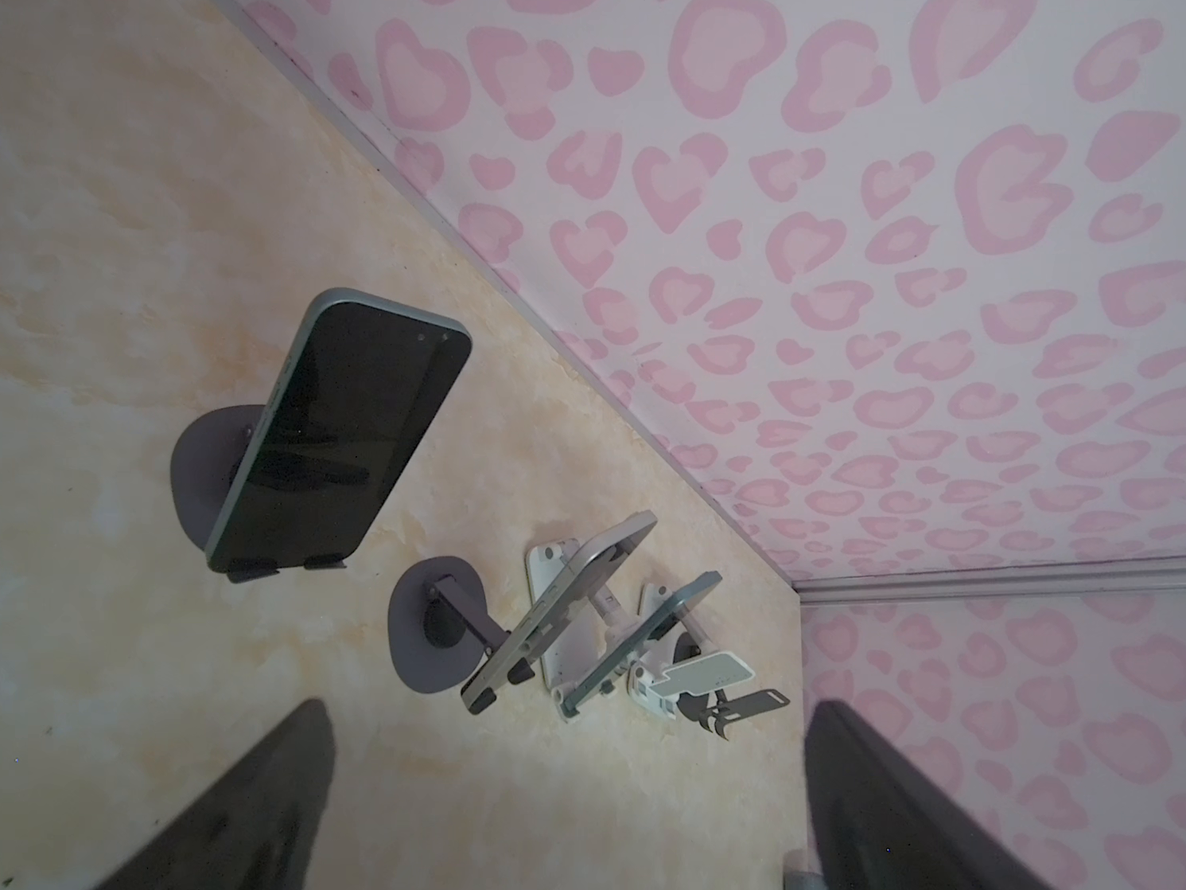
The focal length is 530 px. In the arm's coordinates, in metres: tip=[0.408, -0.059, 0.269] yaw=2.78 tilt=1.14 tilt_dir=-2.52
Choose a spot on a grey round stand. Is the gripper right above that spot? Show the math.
Grey round stand: at (437, 653)
Going straight down, the gripper lands at: (144, 687)
Gap right in the image ≈ 0.161 m
Gap up in the image ≈ 0.014 m
Image right, in the arm's axes = (cos(yaw), sin(yaw)) = (cos(2.78), sin(2.78)) = (-0.935, 0.354)
Image up, in the arm's axes = (-sin(yaw), cos(yaw)) = (-0.354, -0.935)
Move = gap right * image right + gap up * image up = 0.161 * (-0.935, 0.354) + 0.014 * (-0.354, -0.935) = (-0.155, 0.044) m
New position = tip + move = (0.408, -0.059) + (-0.155, 0.044) = (0.253, -0.015) m
Distance to move = sqrt((-0.155)^2 + 0.044^2) = 0.161 m
Lined up (within 0.02 m)? 0.161 >= 0.02, so no
